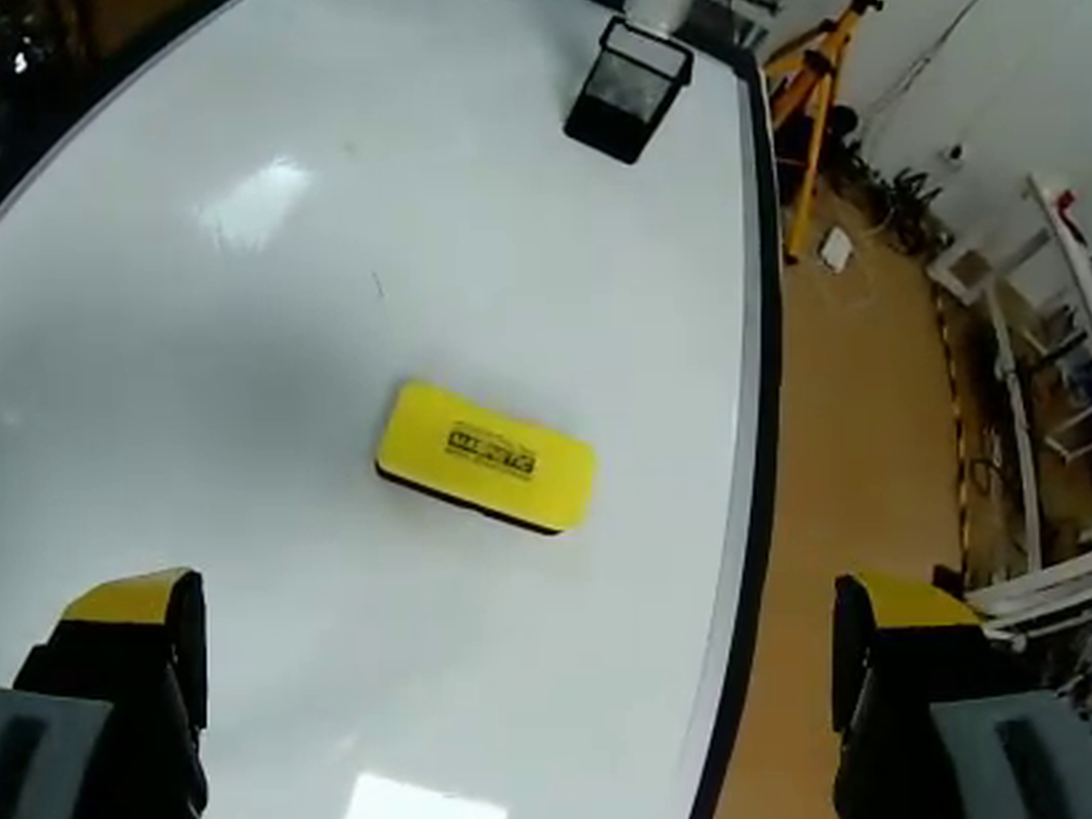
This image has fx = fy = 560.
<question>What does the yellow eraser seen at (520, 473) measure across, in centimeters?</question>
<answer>It's about 5.0 cm across.</answer>
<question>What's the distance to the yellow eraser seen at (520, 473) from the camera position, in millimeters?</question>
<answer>The depth is 281 mm.</answer>
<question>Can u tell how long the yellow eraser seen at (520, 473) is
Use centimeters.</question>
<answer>close to 11.1 cm</answer>
